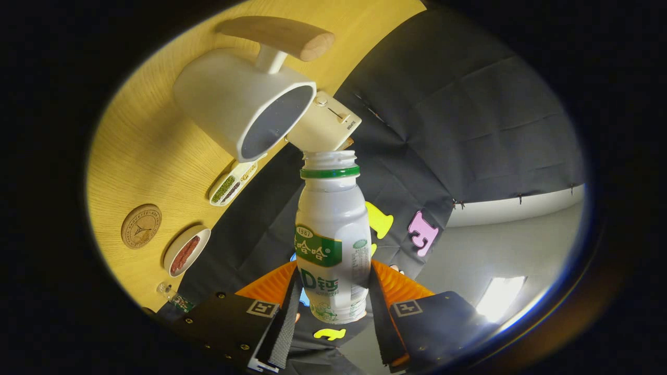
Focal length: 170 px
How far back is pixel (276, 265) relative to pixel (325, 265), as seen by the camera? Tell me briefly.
62.9 cm.
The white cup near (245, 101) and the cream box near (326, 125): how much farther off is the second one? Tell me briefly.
I'd say 46.3 cm.
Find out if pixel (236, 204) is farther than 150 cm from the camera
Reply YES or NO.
NO
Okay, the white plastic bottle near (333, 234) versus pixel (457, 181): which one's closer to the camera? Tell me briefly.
The white plastic bottle near (333, 234) is in front.
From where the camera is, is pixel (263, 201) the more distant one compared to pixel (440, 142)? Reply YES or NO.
NO
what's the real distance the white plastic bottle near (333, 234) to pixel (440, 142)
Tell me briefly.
Looks like 131.2 cm.
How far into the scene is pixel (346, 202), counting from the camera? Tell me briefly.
The depth is 10.3 cm.
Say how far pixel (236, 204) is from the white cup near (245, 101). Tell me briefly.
It's about 76.0 cm.
